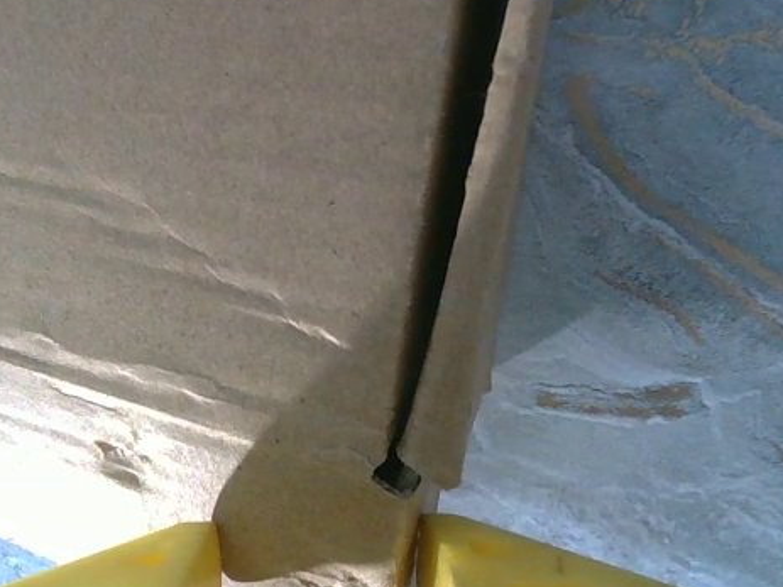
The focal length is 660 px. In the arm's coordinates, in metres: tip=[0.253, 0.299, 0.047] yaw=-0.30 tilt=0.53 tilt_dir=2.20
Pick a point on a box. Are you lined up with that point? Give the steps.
Box: at (134, 148)
Going straight down, the gripper lands at: (319, 550)
Gap right in the image ~ -0.027 m
Gap up in the image ~ 0.057 m
Image right, in the arm's axes = (cos(yaw), sin(yaw)) = (cos(-0.30), sin(-0.30)) = (0.955, -0.296)
Image up, in the arm's axes = (-sin(yaw), cos(yaw)) = (0.296, 0.955)
Move = gap right * image right + gap up * image up = -0.027 * (0.955, -0.296) + 0.057 * (0.296, 0.955) = (-0.009, 0.062) m
Target = tip + move = (0.253, 0.299) + (-0.009, 0.062) = (0.244, 0.361) m
Distance to move = sqrt((-0.009)**2 + 0.062**2) = 0.063 m
Lined up (within 0.02 m)? 0.063 >= 0.02, so no
